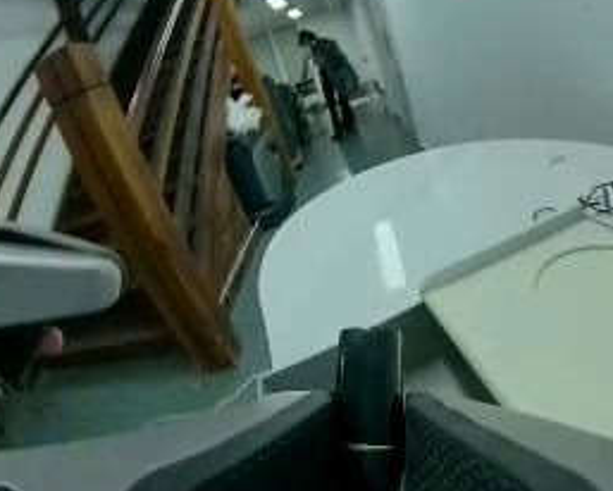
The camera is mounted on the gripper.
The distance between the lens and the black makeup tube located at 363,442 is 11 cm.
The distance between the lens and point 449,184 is 52 cm.
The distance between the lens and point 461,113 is 145 cm.
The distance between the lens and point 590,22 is 43 cm.
